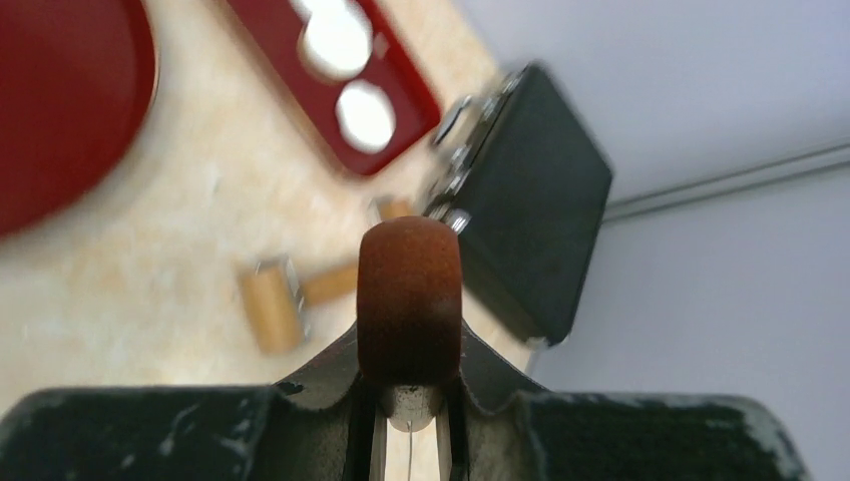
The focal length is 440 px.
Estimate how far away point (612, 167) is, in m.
0.642
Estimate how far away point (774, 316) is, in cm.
43.1
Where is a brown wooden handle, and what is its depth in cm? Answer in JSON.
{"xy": [332, 285], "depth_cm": 34.4}
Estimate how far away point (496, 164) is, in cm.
44.3
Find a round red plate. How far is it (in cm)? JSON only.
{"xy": [78, 54], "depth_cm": 28.1}
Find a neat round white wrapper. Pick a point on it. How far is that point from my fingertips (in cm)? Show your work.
Where the fingertips would meet: pixel (413, 303), depth ≈ 14.9 cm
Neat round white wrapper: pixel (364, 105), depth ≈ 41.9 cm
Ahead = object depth − fingertip depth = 41.9 − 14.9 = 27.0 cm
Right of the fingertips ≈ -5.5 cm
Down from the fingertips ≈ -15.4 cm
Distance = √(ahead² + right² + down²) = √(27.0² + (-5.5)² + (-15.4)²) = 31.6 cm
